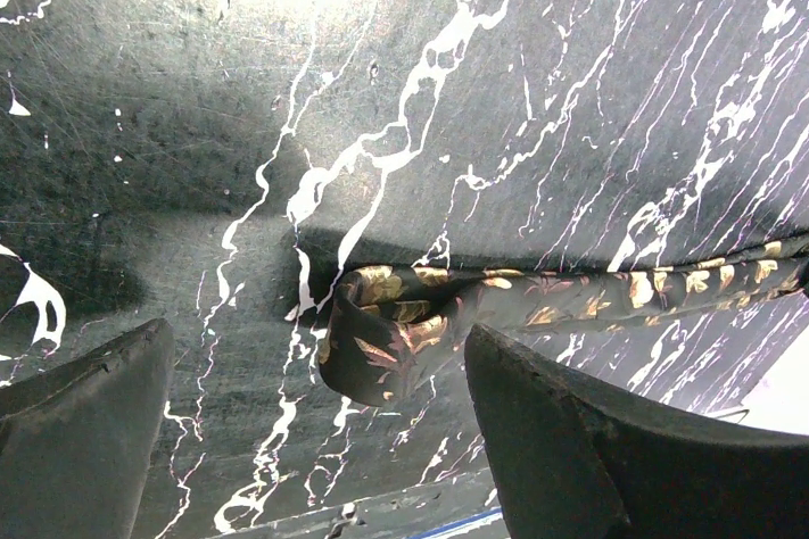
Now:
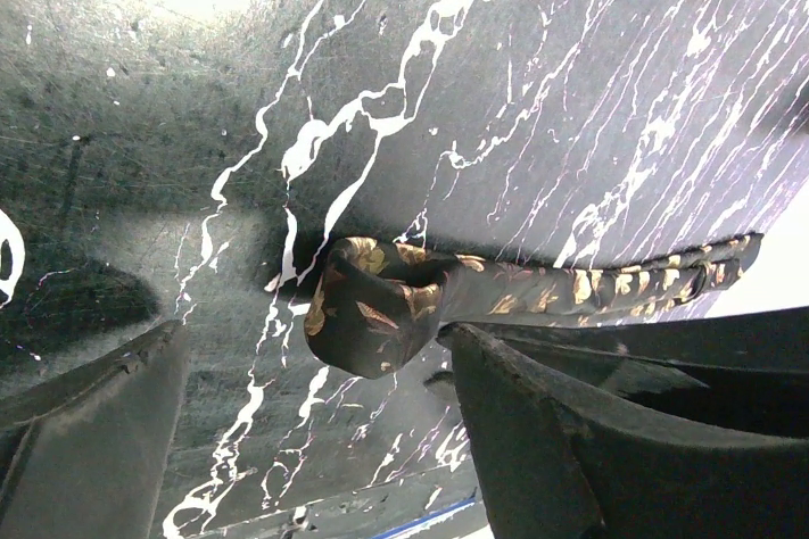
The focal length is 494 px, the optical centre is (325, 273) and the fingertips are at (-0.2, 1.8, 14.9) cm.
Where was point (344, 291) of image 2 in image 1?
[343, 327]
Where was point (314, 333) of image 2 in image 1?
[323, 362]
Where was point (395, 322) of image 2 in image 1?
[392, 356]
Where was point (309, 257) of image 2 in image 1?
[326, 287]
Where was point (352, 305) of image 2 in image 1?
[350, 340]
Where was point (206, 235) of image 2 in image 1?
[222, 279]
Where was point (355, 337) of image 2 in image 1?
[356, 368]
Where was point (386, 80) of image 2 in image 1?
[385, 121]
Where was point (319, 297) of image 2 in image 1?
[329, 327]
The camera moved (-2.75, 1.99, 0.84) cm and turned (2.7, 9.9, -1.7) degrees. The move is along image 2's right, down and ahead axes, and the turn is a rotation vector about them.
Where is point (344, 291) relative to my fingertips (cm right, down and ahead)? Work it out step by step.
Same point in image 1: (343, 327)
Lens distortion: small
With the camera's turn undone = (343, 327) rotated by (-2.7, -9.9, 1.7) degrees = (255, 351)
Shift in x = 255 - 344 = -89 px
Pixels from centre = 255 - 325 = -70 px
Depth = (focal length * move right - pixels from centre * move ahead) / shift = (494 * (-2.75) - (-70) * 0.84) / (-89) = (-1358.5 - (-58.8)) / (-89) = -1299.7 / (-89) = 14.6 cm
Right of the camera = (x - centre x) * depth / focal length = (344 - 325) * 14.6 / 494 = 0.6 cm
Down from the camera = (y - centre y) * depth / focal length = (291 - 273) * 14.6 / 494 = 0.5 cm
Offset = (right, down, depth) - fingertips = (0.6, 0.5, 14.6) - (-0.2, 1.8, 14.9) = (0.8, -1.3, -0.3) cm
Between the fingers? maybe
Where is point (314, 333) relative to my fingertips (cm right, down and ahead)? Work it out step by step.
Same point in image 1: (323, 362)
Lens distortion: small
With the camera's turn undone = (323, 362) rotated by (-2.7, -9.9, 1.7) degrees = (233, 387)
Shift in x = 233 - 314 = -81 px
Pixels from centre = 233 - 325 = -92 px
Depth = (focal length * move right - pixels from centre * move ahead) / shift = (494 * (-2.75) - (-92) * 0.84) / (-81) = (-1358.5 - (-77.28)) / (-81) = -1281.22 / (-81) = 15.8 cm
Right of the camera = (x - centre x) * depth / focal length = (314 - 325) * 15.8 / 494 = -0.4 cm
Down from the camera = (y - centre y) * depth / focal length = (333 - 273) * 15.8 / 494 = 1.9 cm
Offset = (right, down, depth) - fingertips = (-0.4, 1.9, 15.8) - (-0.2, 1.8, 14.9) = (-0.2, 0.1, 0.9) cm
Between the fingers? yes
